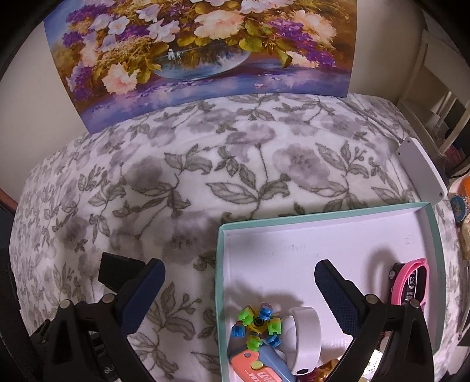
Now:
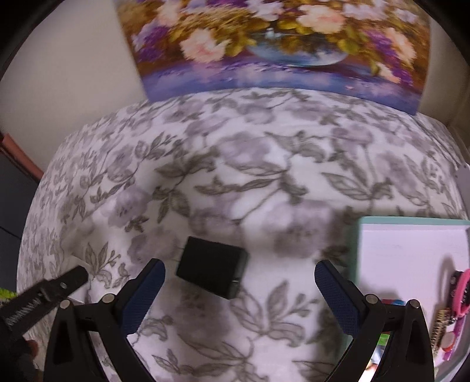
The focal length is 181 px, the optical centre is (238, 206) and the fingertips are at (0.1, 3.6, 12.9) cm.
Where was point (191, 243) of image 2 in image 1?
[104, 257]
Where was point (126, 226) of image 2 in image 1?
[75, 247]
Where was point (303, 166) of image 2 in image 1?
[190, 180]
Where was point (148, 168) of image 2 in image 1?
[85, 198]
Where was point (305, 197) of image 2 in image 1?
[186, 209]
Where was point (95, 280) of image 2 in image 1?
[62, 293]
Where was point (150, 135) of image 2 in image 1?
[88, 168]
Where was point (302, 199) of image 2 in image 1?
[182, 212]
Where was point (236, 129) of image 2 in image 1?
[143, 155]
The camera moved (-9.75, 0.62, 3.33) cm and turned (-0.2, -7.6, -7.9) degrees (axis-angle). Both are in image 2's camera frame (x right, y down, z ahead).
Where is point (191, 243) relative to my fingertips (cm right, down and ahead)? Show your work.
In image 1: (104, 257)
Lens distortion: too large to triangulate
Depth by eye ≈ 14.5 cm
Right of the camera = (x − centre x) × depth / focal length = (191 − 238) × 14.5 / 181 = -3.8 cm
Down from the camera = (y − centre y) × depth / focal length = (243 − 206) × 14.5 / 181 = 3.0 cm
Offset = (right, down, depth) − fingertips = (-3.8, 3.0, 14.5) − (0.1, 3.6, 12.9) = (-3.9, -0.6, 1.6) cm
Would closing now pinch that exact spot? no
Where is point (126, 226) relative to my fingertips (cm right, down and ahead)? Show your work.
In image 1: (75, 247)
Lens distortion: too large to triangulate
Depth by eye ≈ 19.2 cm
Right of the camera ≈ -13.8 cm
Down from the camera ≈ 2.4 cm
Offset = (right, down, depth) − fingertips = (-13.8, 2.4, 19.2) − (0.1, 3.6, 12.9) = (-13.9, -1.2, 6.3) cm
Would closing now pinch that exact spot? no
